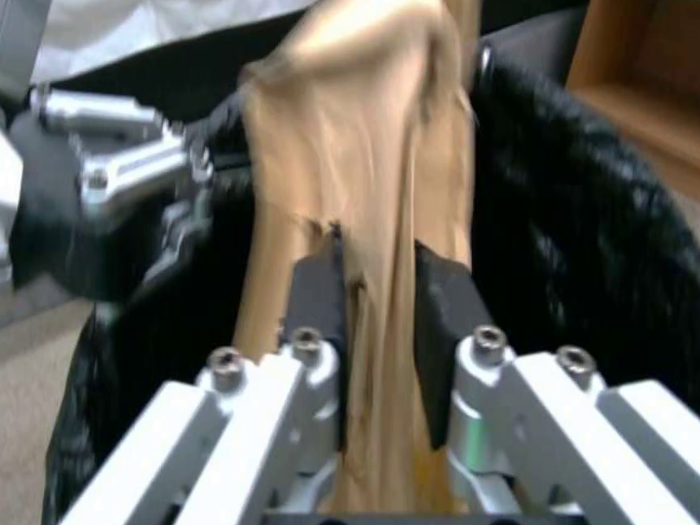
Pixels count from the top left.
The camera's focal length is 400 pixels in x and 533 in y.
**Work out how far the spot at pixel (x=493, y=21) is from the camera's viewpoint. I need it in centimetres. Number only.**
87.9

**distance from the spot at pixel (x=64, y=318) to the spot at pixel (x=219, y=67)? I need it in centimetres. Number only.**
37.7

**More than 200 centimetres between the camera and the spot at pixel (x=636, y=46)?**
no

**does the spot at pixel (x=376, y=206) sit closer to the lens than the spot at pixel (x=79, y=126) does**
yes

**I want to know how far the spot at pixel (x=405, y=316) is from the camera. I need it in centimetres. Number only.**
11.9

